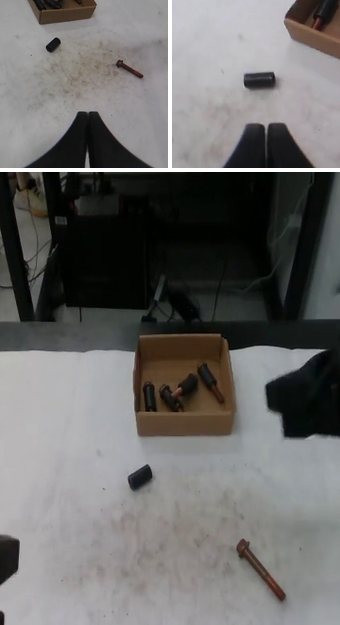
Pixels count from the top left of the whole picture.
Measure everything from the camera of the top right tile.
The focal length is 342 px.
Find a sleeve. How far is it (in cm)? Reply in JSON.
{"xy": [259, 80], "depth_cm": 38.8}
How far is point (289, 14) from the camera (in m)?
0.406
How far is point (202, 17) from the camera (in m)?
0.490
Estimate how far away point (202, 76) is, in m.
0.428
